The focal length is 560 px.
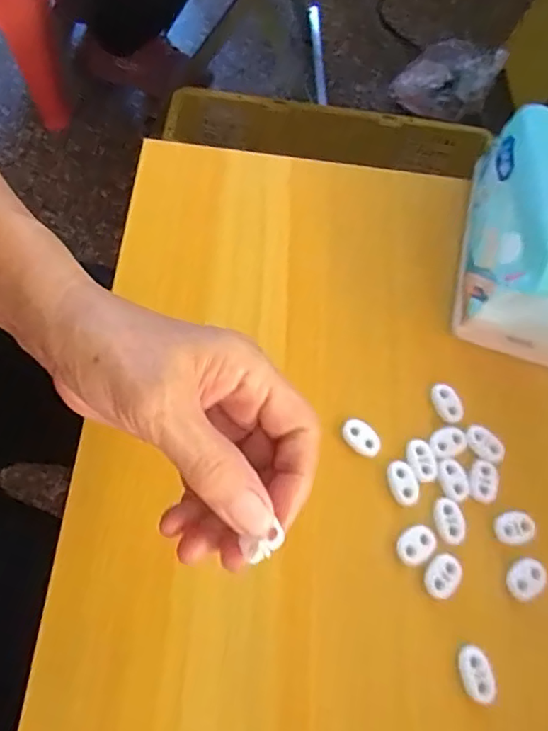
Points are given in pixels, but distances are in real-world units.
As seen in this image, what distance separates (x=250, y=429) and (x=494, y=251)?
0.635ft

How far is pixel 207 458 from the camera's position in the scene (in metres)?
0.226

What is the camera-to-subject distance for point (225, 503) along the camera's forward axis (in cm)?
23.2

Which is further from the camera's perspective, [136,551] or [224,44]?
[224,44]

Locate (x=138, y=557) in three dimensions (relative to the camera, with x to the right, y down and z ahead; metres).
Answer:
(-0.075, 0.097, 0.320)

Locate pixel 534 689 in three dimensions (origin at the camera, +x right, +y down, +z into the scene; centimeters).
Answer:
(12.4, 15.1, 33.2)

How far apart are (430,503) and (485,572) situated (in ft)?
0.135

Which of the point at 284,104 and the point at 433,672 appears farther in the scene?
the point at 284,104

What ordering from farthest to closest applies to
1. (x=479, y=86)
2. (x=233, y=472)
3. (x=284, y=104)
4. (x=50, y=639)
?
1. (x=479, y=86)
2. (x=284, y=104)
3. (x=50, y=639)
4. (x=233, y=472)

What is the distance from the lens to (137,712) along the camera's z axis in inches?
11.94

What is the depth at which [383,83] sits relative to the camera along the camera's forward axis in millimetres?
1064

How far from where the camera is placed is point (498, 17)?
3.833ft

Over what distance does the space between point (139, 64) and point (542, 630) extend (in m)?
0.968

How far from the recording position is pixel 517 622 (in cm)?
33.7

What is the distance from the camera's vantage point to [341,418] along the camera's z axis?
348 millimetres

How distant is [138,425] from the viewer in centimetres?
22.6

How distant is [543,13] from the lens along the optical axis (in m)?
1.166

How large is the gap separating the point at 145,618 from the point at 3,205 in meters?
0.223

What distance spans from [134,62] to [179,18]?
0.244 metres

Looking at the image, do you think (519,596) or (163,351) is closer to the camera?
(163,351)

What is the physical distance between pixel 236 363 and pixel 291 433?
3.7 cm

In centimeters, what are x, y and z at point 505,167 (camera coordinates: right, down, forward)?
(14.7, -13.0, 35.5)

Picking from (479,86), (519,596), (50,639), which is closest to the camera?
(50,639)
